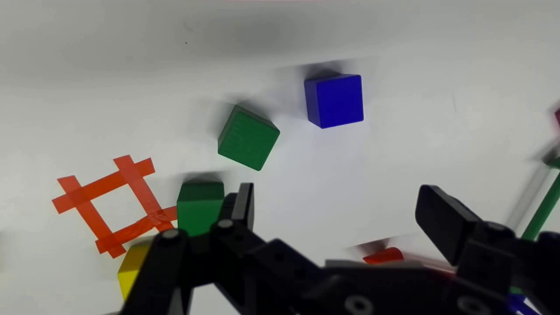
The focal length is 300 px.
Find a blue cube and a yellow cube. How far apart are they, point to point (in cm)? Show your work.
Blue cube: at (335, 101), depth ≈ 31.3 cm
Yellow cube: at (129, 269), depth ≈ 32.6 cm
Gap in the image plane ≈ 28.5 cm
Depth gap = 32.6 − 31.3 = 1.3 cm
Straight-line distance = √(gap in the image plane² + depth gap²) = √(28.5² + 1.3²) = 28.5 cm
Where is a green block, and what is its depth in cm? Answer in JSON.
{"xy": [247, 138], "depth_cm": 30.6}
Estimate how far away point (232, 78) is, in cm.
33.5
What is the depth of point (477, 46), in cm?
38.2
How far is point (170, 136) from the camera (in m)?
0.34
